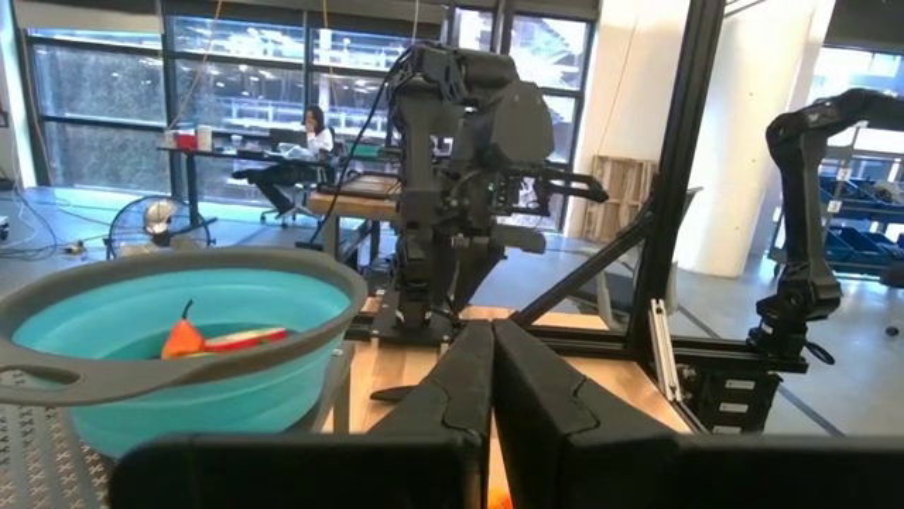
1. Are my fingertips within 100 millimetres of the blue bowl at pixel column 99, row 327?
No
